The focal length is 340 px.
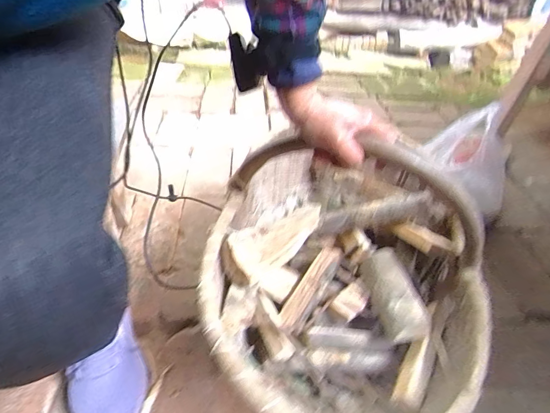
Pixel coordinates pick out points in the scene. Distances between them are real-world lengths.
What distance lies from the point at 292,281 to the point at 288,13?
1.267 feet

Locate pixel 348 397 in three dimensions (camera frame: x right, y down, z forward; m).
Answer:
(0.099, 0.258, 0.466)

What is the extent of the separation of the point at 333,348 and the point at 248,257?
176mm

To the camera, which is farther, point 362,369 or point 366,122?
point 362,369

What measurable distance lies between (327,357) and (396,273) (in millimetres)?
162

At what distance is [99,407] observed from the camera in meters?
0.46

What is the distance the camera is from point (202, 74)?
58.64 inches

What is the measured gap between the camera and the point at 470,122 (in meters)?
0.80

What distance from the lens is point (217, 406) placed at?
1.629 ft

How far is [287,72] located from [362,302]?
344 millimetres

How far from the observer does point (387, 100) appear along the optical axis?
1.44 meters

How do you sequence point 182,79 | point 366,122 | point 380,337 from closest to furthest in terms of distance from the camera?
point 366,122 → point 380,337 → point 182,79

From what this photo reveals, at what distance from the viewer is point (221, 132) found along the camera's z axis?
1.17 m

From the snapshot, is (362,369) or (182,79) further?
(182,79)

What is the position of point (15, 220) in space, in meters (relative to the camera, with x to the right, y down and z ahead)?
(-0.122, 0.007, 0.162)

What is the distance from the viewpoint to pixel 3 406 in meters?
0.48

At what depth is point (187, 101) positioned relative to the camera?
4.057ft

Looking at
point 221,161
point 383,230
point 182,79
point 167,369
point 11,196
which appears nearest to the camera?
point 11,196

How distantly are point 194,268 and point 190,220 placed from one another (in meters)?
0.14

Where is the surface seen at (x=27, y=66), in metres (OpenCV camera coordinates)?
(-0.149, -0.084, 0.207)

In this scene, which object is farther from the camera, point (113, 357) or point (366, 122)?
point (113, 357)

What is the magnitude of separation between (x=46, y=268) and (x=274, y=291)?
42.4 cm

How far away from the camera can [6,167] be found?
172 mm
